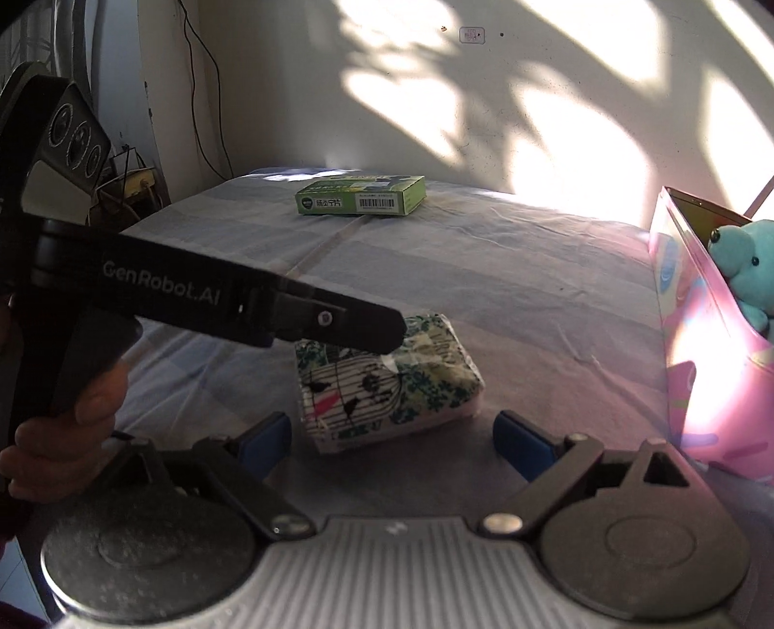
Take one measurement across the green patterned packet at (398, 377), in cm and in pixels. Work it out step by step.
Physical size ≈ 6.9 cm
Opposite edges: (302, 400), (472, 361)
Apparent size = √((472 - 302)² + (400 - 361)²) = 174 px
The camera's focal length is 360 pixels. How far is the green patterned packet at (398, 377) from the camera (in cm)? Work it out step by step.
Distance = focal length · physical size / apparent size = 360 · 6.9 / 174 = 14.3 cm
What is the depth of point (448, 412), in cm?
13.3
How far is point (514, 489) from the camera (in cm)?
12.9
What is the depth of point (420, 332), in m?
0.151
